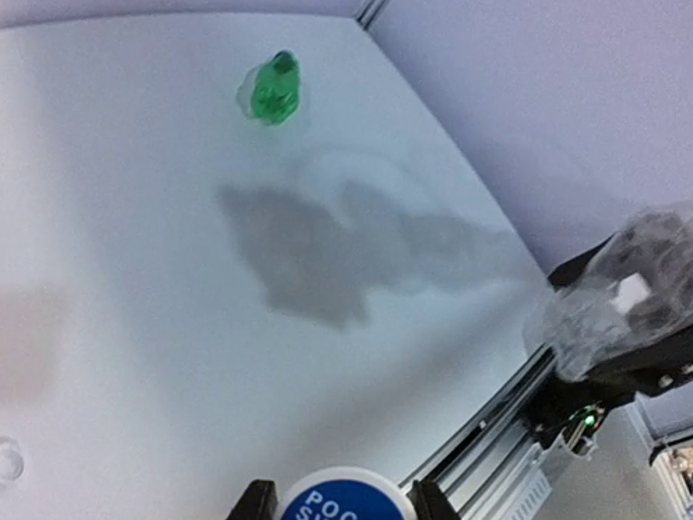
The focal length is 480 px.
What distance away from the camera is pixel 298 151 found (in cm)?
60.4

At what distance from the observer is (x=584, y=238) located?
73.8cm

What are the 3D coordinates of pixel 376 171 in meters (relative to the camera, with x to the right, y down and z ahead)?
(0.043, -0.125, 0.664)

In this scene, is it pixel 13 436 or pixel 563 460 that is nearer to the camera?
pixel 13 436

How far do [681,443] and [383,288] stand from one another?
2.141 ft

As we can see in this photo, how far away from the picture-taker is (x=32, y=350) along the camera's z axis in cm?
33.4

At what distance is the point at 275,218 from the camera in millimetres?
533

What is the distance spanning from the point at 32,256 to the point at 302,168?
34.0cm

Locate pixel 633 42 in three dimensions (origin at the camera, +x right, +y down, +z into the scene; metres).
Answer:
(0.438, -0.330, 0.582)

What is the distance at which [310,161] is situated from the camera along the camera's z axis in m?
0.606

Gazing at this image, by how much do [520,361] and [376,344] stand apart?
0.243m

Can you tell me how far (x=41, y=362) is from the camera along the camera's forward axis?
0.333m

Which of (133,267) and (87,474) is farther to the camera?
(133,267)

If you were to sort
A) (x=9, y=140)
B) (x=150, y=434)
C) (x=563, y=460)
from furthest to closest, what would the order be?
(x=563, y=460), (x=9, y=140), (x=150, y=434)

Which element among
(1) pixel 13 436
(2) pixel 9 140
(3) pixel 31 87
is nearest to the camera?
(1) pixel 13 436

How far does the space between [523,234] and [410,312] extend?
14.53 inches

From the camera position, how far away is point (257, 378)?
0.431m

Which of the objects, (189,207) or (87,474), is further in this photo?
(189,207)

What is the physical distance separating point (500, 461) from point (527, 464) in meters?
0.048

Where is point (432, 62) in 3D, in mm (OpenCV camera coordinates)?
(165, -378, 848)

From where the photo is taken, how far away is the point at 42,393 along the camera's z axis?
1.059ft

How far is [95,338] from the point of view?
368mm

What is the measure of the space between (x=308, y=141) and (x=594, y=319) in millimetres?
480
